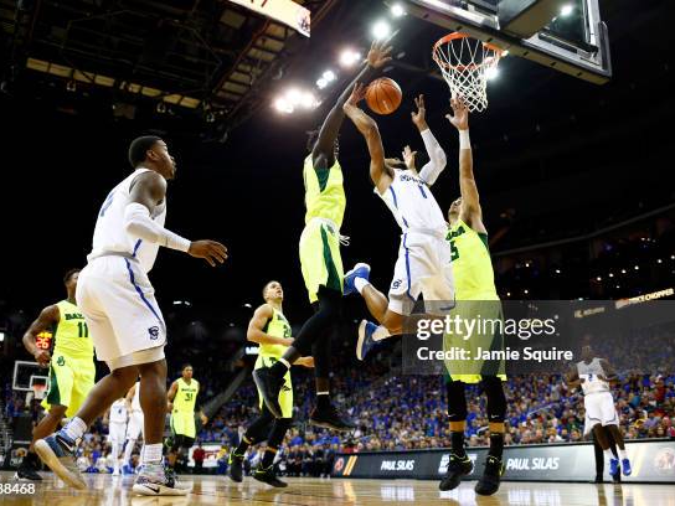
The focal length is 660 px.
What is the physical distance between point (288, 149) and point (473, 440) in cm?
1106

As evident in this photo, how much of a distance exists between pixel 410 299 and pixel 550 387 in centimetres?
1408

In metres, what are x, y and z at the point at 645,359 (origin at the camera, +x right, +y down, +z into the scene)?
(8.86, 3.05, 18.96)

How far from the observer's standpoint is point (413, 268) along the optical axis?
483 cm

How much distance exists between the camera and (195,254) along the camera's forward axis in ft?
11.9

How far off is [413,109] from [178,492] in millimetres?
17951

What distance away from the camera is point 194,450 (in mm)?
19788

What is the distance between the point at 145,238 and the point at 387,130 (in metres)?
18.1

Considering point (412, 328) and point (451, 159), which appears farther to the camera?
point (451, 159)

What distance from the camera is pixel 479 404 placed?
18132 millimetres

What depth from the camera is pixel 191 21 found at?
11010 mm

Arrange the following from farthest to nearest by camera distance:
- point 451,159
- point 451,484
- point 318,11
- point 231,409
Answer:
point 231,409, point 451,159, point 318,11, point 451,484

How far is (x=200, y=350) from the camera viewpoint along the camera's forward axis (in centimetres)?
3114

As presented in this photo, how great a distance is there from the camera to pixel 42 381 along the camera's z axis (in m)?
12.6

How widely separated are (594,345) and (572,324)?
3490 mm

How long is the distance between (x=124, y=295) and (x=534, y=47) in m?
3.87

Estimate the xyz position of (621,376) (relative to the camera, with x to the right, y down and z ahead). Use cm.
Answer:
(720, 313, 1674)

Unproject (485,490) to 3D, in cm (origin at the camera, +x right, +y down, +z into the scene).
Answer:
(98, 158, 438)

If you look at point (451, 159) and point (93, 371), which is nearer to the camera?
point (93, 371)

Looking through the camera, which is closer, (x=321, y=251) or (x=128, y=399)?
(x=321, y=251)

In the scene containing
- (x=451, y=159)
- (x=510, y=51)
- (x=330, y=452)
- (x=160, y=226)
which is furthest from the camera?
(x=451, y=159)

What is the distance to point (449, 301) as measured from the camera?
482 cm

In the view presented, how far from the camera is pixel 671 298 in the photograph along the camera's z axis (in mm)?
20388
